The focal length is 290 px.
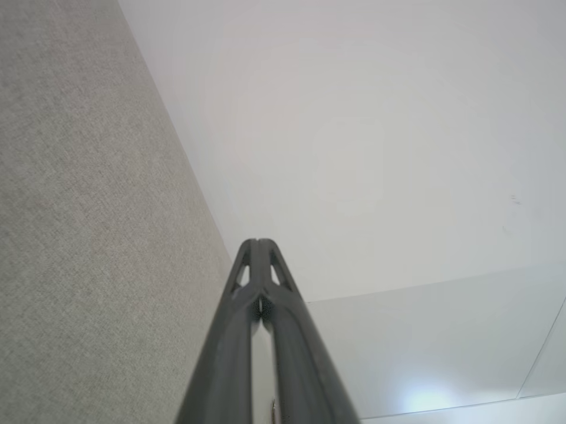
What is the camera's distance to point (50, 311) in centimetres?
15.6

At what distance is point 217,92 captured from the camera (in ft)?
1.744

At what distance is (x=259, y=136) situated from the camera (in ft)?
1.910

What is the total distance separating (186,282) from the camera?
0.317m

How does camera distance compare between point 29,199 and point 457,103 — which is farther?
point 457,103

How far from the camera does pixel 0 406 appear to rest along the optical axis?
0.124m

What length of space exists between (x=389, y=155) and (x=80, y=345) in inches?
22.31

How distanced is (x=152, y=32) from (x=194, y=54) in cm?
7.7

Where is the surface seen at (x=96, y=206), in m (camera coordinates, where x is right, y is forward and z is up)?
(-0.140, 0.204, 0.004)

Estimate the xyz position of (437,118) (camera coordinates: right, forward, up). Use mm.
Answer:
(276, 533, 169)

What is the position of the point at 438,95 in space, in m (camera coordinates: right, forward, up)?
(0.266, 0.508, 0.202)

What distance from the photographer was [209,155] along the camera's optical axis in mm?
610

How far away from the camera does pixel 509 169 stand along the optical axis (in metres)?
0.580

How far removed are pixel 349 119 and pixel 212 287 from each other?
1.277ft

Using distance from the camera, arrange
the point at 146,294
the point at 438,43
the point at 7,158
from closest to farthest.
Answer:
the point at 7,158 → the point at 146,294 → the point at 438,43

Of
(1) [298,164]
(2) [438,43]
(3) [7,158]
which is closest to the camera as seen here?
(3) [7,158]

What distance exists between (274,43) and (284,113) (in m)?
0.123

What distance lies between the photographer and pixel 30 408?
13.7 cm

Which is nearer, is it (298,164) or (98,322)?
(98,322)

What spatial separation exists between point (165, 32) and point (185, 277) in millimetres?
423

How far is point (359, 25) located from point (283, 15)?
0.124 metres

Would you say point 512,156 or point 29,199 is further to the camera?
point 512,156

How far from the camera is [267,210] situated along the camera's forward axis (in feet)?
2.266
